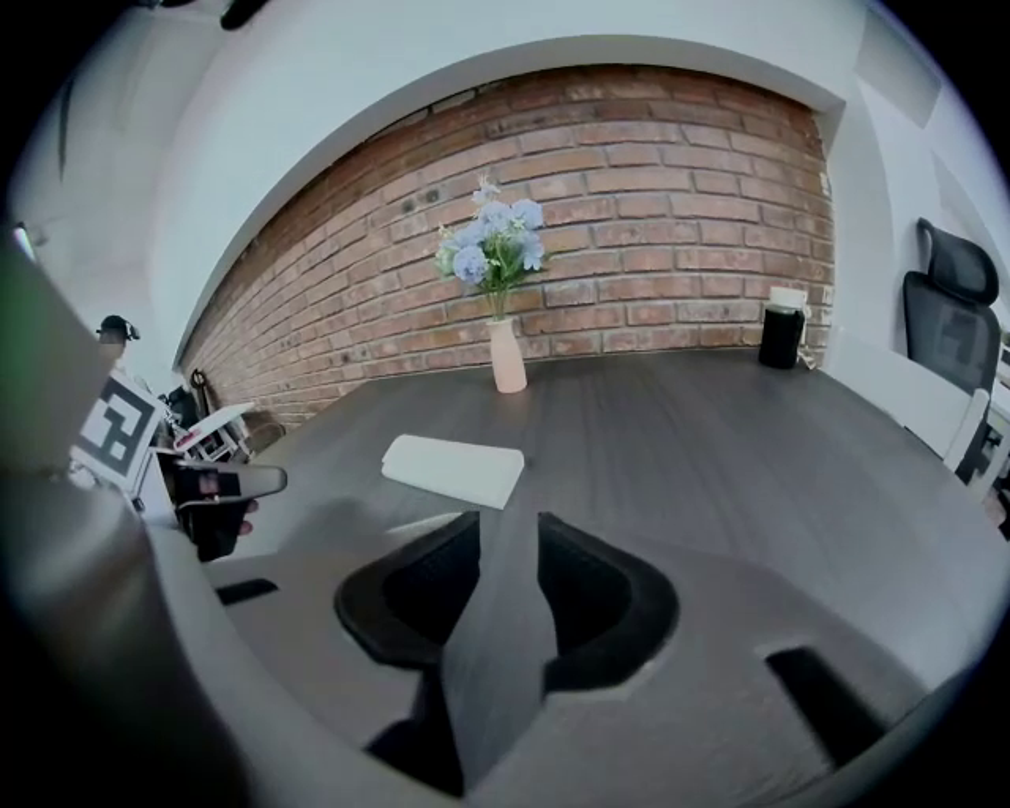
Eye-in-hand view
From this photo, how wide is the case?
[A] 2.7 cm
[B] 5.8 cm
[B] 5.8 cm
